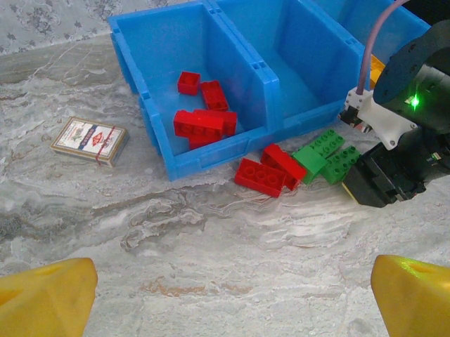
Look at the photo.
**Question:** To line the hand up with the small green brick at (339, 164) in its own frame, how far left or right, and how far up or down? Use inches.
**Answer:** Right 6.0 inches, then down 3.5 inches.

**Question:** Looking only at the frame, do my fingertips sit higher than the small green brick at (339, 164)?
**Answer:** No.

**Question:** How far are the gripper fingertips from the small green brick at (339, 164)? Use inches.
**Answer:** 13.2 inches.

